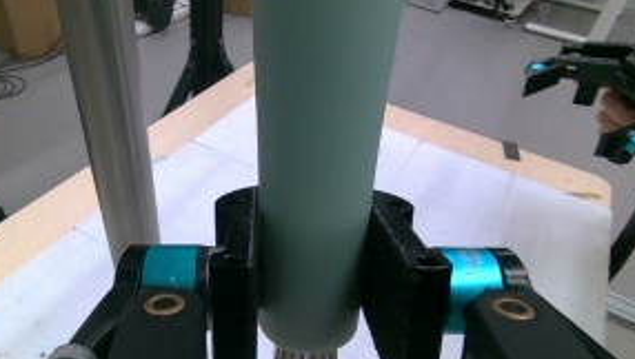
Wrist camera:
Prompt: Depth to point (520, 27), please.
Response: approx. 3269 millimetres

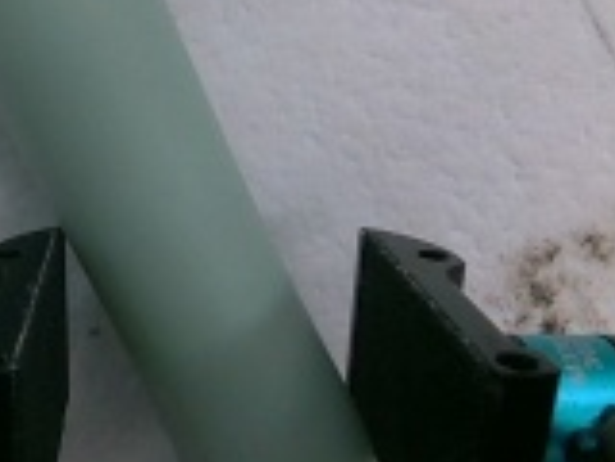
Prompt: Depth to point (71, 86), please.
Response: approx. 81 millimetres

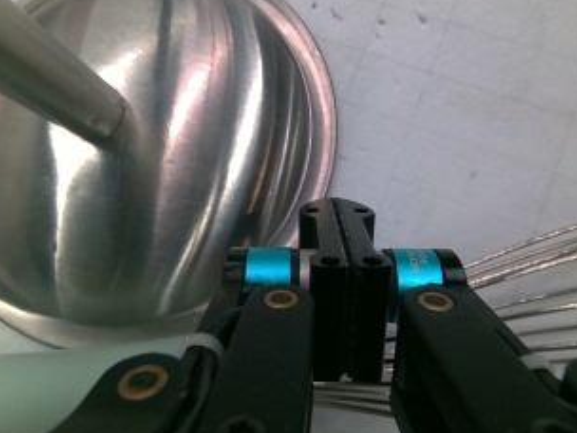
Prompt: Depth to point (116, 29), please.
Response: approx. 147 millimetres

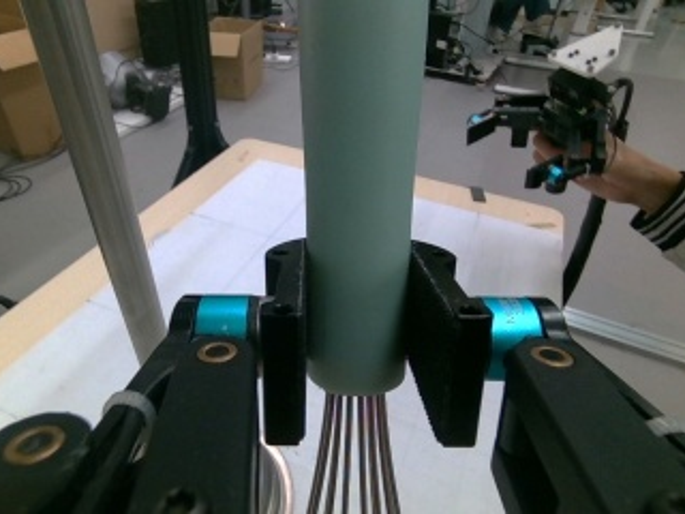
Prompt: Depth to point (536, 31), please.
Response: approx. 3850 millimetres

